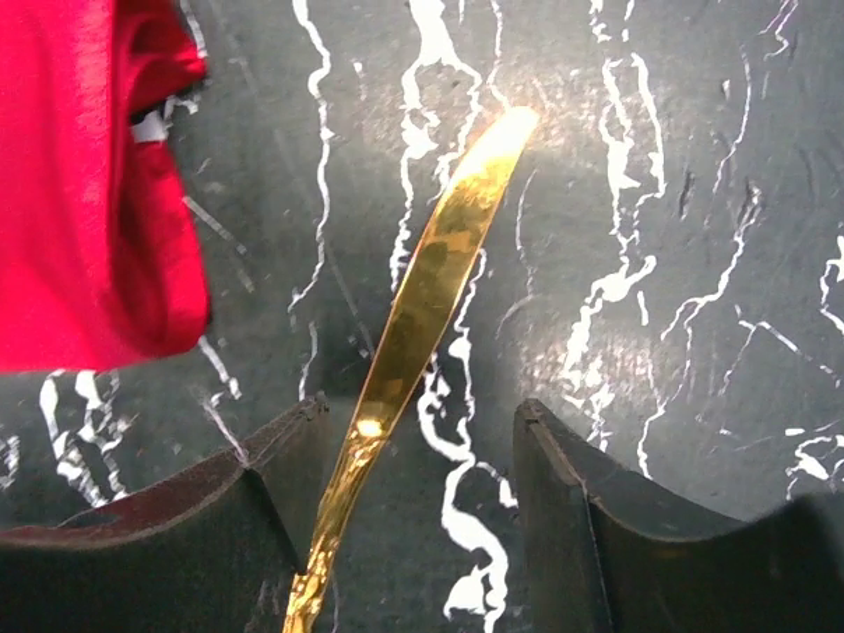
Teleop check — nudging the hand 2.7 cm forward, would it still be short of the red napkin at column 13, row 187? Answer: yes
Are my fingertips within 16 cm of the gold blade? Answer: yes
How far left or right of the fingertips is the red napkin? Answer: 11.9 cm to the left
